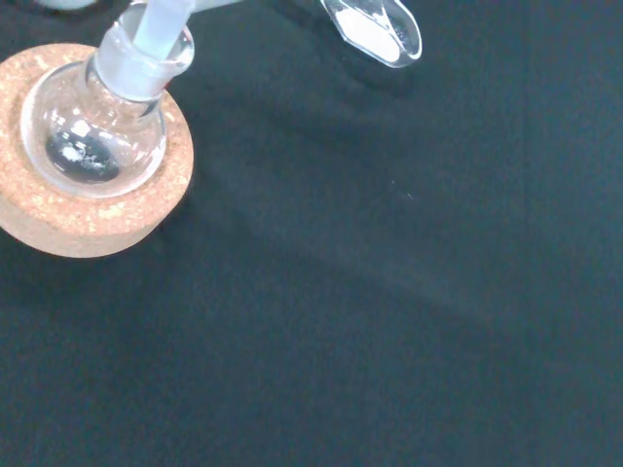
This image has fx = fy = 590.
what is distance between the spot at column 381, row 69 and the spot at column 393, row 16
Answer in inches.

1.2 inches

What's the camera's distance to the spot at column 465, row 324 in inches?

13.2 inches

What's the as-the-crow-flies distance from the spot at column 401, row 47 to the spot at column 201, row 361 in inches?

8.9 inches

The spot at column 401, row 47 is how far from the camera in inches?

14.4 inches

